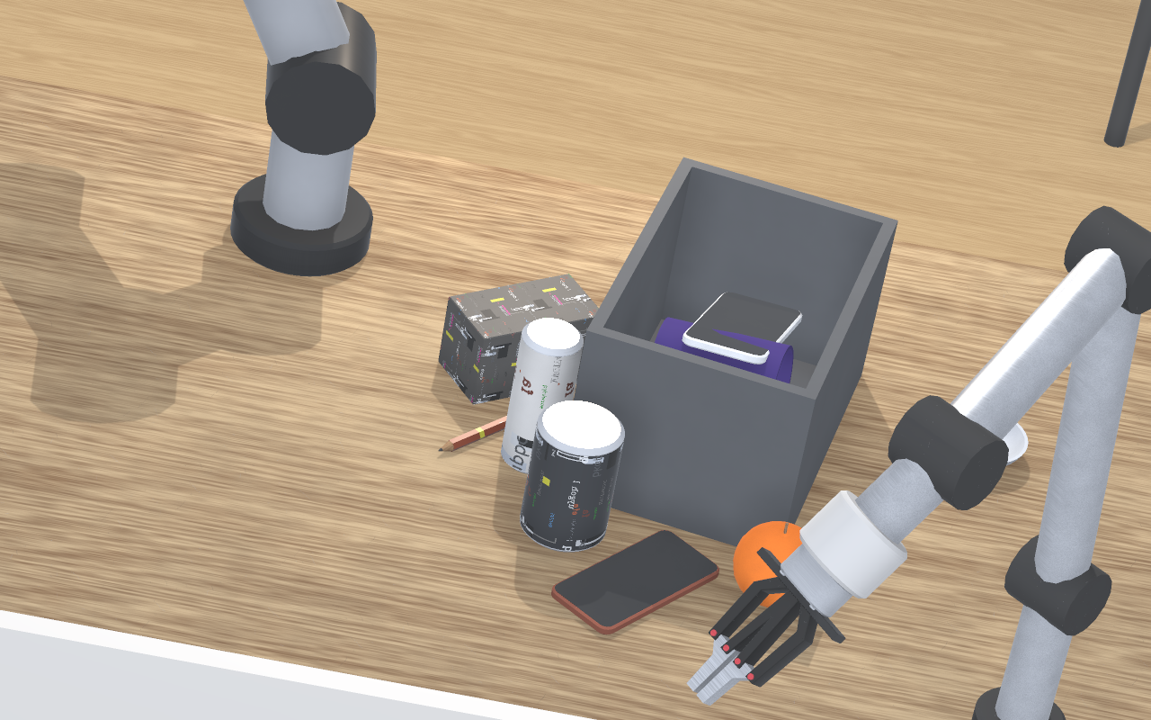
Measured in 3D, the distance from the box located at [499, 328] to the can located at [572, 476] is 0.22 m.
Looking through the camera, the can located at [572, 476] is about 3.45 m away.
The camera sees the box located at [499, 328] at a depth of 3.63 m.
